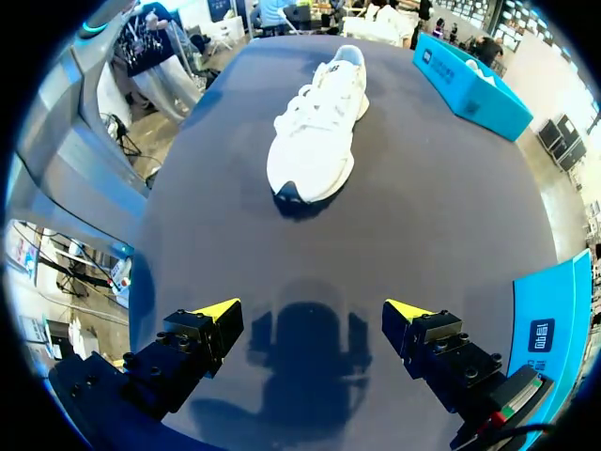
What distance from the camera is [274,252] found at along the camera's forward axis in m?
0.226

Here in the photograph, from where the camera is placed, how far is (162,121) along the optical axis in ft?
4.894

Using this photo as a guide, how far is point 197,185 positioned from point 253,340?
232 millimetres

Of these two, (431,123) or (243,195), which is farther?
(431,123)

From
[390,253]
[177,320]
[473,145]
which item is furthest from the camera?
[473,145]

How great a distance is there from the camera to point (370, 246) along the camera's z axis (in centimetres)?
22.9

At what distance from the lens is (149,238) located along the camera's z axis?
23.0 cm

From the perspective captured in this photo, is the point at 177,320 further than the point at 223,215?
No

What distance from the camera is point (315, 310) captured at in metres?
0.204

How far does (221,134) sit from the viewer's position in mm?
296

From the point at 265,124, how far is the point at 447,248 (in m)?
0.349

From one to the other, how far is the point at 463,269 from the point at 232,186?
13.71 inches

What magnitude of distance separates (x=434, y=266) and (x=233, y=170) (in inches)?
12.25

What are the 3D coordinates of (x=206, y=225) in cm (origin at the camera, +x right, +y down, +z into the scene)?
(-14.5, -0.8, 23.8)

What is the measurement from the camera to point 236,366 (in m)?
0.178

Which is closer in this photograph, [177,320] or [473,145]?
[177,320]

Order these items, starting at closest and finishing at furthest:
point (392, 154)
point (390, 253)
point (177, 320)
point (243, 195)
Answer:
point (177, 320)
point (390, 253)
point (243, 195)
point (392, 154)

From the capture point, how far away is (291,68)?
1.279ft

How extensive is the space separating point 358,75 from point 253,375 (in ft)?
1.432

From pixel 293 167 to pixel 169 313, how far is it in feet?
0.806

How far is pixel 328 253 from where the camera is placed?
22.6cm

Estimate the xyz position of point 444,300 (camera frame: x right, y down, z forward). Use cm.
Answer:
(16.9, 8.9, 20.3)

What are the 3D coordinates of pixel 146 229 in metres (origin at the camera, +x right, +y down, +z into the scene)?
(-0.271, -0.002, 0.234)
